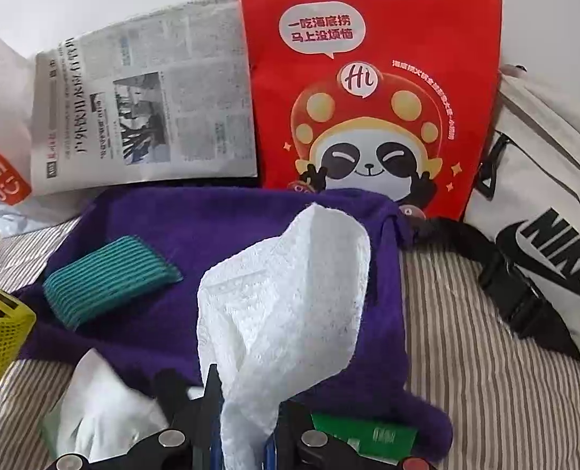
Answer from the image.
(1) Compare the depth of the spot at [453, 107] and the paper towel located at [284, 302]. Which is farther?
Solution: The farther one is the spot at [453, 107].
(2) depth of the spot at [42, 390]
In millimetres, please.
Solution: I'd say 196 mm.
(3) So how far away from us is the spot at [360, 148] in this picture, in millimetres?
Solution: 304 mm or so.
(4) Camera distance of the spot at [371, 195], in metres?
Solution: Close to 0.317 m.
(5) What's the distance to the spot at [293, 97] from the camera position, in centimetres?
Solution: Maybe 29.3 cm.
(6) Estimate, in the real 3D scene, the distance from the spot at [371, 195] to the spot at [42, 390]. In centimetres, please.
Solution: Best guess: 35.3 cm.
